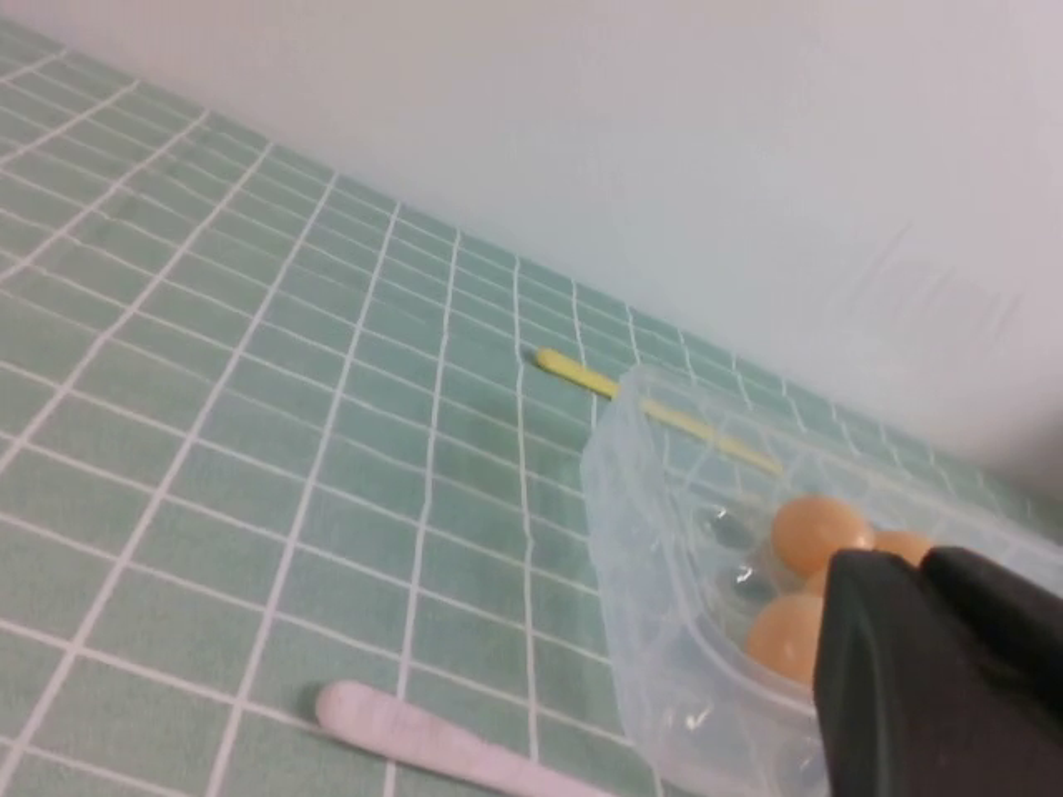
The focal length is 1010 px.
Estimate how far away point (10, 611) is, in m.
0.30
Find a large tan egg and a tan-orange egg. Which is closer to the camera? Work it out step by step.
Large tan egg: at (814, 527), depth ~ 51.2 cm
Tan-orange egg: at (784, 635), depth ~ 41.9 cm
Depths: 41.9 < 51.2
Closer: tan-orange egg
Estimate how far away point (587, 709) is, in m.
0.38
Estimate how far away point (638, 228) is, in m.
0.81
